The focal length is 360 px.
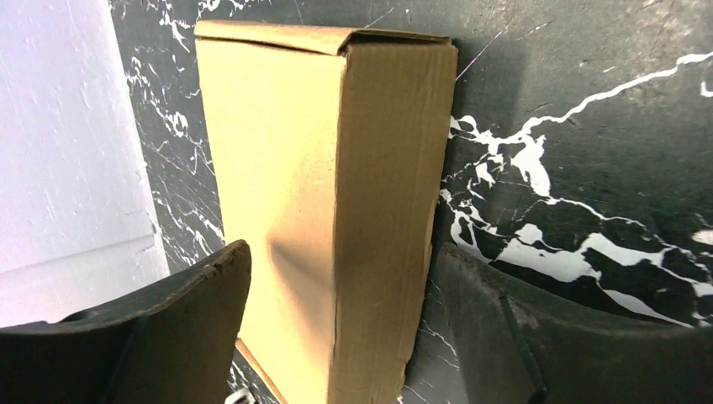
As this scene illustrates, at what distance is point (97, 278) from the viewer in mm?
542

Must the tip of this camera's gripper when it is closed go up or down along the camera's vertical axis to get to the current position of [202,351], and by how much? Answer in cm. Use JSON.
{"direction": "down", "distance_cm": 2.3}

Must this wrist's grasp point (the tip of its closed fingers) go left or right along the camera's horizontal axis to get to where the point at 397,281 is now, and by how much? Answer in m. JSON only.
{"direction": "right", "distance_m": 0.021}

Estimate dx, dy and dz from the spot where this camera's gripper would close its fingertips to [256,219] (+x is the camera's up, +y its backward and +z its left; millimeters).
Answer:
(12, -7, 38)

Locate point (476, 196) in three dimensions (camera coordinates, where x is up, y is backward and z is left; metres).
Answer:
(0.003, -0.133, -0.046)

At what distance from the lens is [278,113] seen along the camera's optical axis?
120mm

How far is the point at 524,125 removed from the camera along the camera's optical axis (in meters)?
0.114

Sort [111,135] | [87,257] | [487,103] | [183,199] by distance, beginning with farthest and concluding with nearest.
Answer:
1. [87,257]
2. [111,135]
3. [183,199]
4. [487,103]

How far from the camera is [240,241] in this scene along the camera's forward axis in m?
0.143

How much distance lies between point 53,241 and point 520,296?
0.602 meters

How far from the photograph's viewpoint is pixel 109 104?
477 mm

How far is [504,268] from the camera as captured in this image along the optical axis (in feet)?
0.435

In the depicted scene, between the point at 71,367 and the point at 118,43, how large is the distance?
19.87 inches

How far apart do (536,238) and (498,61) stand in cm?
5.9

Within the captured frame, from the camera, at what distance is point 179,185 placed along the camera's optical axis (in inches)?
16.06

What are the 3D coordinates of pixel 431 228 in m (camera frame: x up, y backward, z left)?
(-0.009, -0.147, -0.033)

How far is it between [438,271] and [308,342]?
62mm

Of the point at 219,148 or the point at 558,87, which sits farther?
the point at 219,148

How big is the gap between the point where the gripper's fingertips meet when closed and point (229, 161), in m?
0.063

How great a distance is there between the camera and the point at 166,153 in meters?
0.413

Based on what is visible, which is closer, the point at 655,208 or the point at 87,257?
the point at 655,208

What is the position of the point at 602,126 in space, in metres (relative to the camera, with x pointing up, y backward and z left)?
(0.022, -0.098, -0.069)

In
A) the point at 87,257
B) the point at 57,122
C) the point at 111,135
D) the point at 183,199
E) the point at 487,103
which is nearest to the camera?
the point at 487,103

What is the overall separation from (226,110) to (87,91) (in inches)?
17.13

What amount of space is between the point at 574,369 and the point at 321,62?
0.089m

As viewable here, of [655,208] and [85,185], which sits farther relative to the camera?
[85,185]

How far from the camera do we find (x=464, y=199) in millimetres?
137
